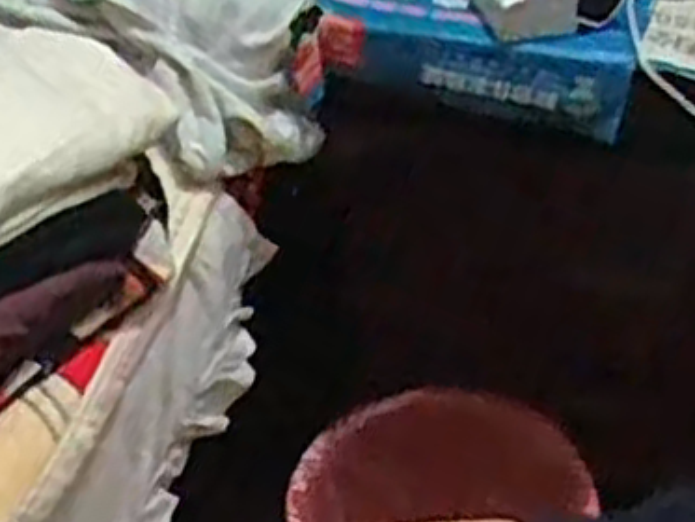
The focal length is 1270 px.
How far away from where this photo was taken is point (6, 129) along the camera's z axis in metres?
0.741

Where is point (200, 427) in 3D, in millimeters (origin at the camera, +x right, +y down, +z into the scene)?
(-98, 112, 860)

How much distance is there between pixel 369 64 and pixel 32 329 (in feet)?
0.977

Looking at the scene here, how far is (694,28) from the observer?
2.821 feet

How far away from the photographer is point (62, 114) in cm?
76.0

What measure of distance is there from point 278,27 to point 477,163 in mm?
169

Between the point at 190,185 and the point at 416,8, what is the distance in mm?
197

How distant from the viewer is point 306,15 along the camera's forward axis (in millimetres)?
868

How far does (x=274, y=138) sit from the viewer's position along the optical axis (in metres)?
0.879

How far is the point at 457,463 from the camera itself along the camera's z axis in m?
1.027

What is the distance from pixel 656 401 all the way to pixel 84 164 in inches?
22.76

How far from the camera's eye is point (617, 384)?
1086 mm

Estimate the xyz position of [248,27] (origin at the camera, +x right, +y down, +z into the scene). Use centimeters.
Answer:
(-6.8, -16.3, 90.3)

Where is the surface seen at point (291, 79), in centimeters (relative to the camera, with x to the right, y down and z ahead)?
(-3.8, -12.6, 90.0)

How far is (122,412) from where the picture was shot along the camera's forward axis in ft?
2.552

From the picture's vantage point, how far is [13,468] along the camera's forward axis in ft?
2.312

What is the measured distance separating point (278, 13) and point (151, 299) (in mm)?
234

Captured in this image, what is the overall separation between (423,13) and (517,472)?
0.390 meters
